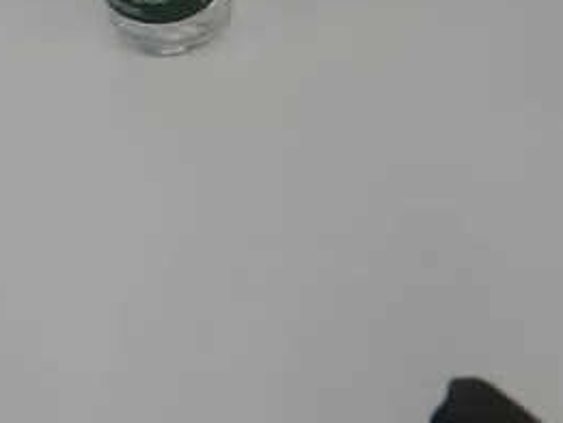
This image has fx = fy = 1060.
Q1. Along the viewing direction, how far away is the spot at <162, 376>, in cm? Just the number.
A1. 40.6

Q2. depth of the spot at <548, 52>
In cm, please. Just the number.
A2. 49.5

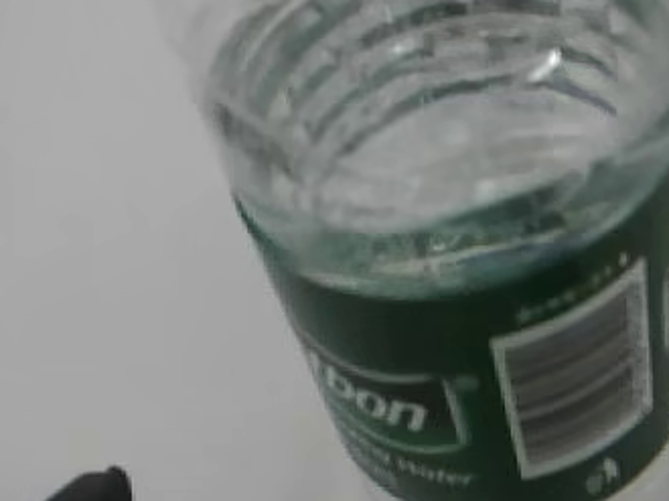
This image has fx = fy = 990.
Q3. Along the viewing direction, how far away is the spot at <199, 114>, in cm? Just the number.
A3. 29.7

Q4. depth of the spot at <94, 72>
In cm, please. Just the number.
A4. 32.6

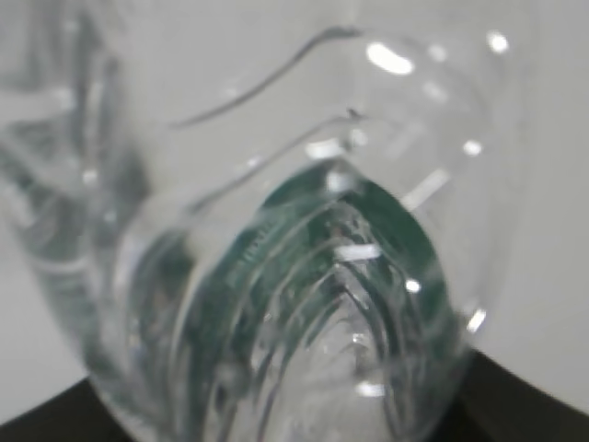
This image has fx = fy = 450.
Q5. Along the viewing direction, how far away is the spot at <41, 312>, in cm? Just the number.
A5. 36.2

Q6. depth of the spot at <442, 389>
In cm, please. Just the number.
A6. 7.5

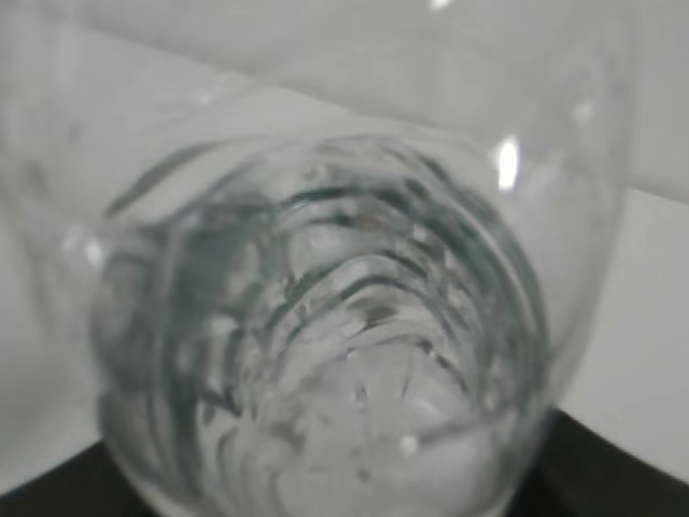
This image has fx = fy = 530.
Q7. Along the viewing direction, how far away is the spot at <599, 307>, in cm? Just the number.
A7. 41.3

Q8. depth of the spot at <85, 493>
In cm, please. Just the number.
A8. 6.3

